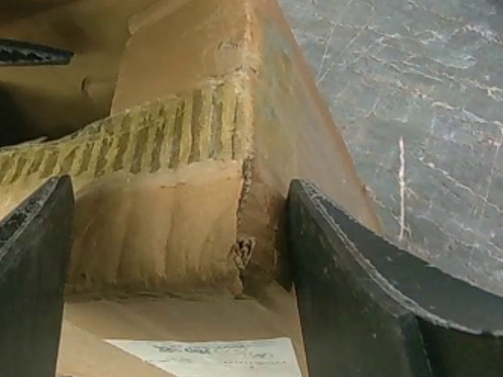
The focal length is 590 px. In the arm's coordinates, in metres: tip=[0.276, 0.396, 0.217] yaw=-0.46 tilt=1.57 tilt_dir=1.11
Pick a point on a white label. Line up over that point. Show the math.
White label: pixel (249, 376)
Going straight down, the gripper lands at: (183, 194)
Offset right in the image ~ -0.007 m, ignoring height (the point only appears right of the landing spot because of the viewpoint)
Offset up in the image ~ -0.025 m
Image right, in the arm's axes = (cos(yaw), sin(yaw)) = (cos(-0.46), sin(-0.46)) = (0.896, -0.444)
Image up, in the arm's axes = (-sin(yaw), cos(yaw)) = (0.444, 0.896)
Move = offset right * image right + offset up * image up = -0.007 * (0.896, -0.444) + (-0.025) * (0.444, 0.896) = (-0.017, -0.019) m
Goal = tip + move = (0.276, 0.396) + (-0.017, -0.019) = (0.259, 0.377) m
Distance to move = sqrt((-0.017)**2 + (-0.019)**2) = 0.025 m
Lined up already (within 0.02 m)? 0.025 >= 0.02, so no
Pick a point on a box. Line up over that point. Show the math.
Box: pixel (182, 118)
Going straight down, the gripper lands at: (183, 194)
Offset right in the image ~ 0.004 m
Offset up in the image ~ 0.014 m
Image right, in the arm's axes = (cos(yaw), sin(yaw)) = (cos(-0.46), sin(-0.46)) = (0.896, -0.444)
Image up, in the arm's axes = (-sin(yaw), cos(yaw)) = (0.444, 0.896)
Move = offset right * image right + offset up * image up = 0.004 * (0.896, -0.444) + 0.014 * (0.444, 0.896) = (0.010, 0.011) m
Goal = tip + move = (0.276, 0.396) + (0.010, 0.011) = (0.286, 0.407) m
Distance to move = sqrt(0.010**2 + 0.011**2) = 0.015 m
Lined up already (within 0.02 m)? 0.015 < 0.02, so yes
